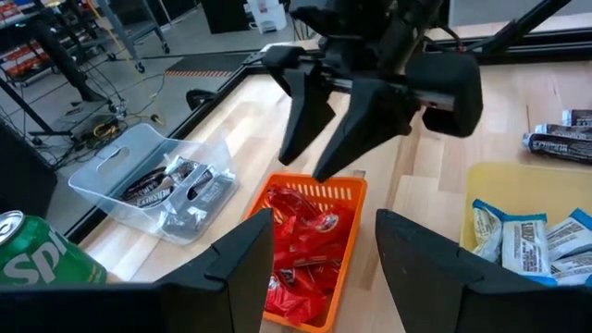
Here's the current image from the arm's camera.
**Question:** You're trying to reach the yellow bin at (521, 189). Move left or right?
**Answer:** right

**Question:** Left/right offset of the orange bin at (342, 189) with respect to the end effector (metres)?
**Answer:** right 0.035 m

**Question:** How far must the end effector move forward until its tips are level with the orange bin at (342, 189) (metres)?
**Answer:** roughly 0.193 m

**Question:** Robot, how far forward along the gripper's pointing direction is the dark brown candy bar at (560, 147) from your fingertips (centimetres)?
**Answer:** roughly 21.9 cm

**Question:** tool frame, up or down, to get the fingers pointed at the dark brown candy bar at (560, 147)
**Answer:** down

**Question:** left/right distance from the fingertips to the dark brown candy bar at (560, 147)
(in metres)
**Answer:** right 0.277 m

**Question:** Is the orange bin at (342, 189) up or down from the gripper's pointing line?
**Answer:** down

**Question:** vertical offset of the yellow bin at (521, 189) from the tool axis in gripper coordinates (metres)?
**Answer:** down 0.053 m

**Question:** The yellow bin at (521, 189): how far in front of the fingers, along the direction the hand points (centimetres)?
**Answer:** roughly 15.0 cm

